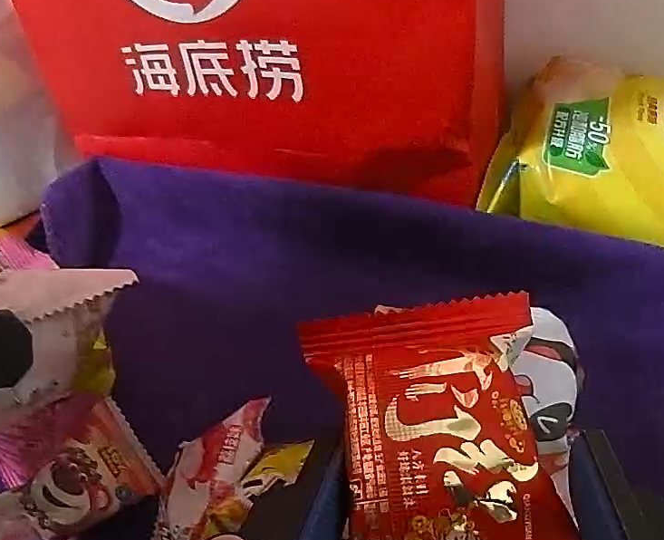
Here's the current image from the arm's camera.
| the spot at pixel (654, 17) to the red snack packet seen at (452, 455) depth separation | 13 cm |
| the spot at pixel (623, 189) distance to camera | 20 cm |
| farther item, the spot at pixel (576, 373) vs the spot at pixel (325, 214) | the spot at pixel (325, 214) |
| the spot at pixel (576, 373) → the spot at pixel (29, 538) length | 18 cm |
| the spot at pixel (480, 289) observed depth | 22 cm |
| line length the red snack packet seen at (452, 455) to the spot at pixel (480, 289) | 13 cm |
| depth to the spot at pixel (29, 538) | 15 cm |
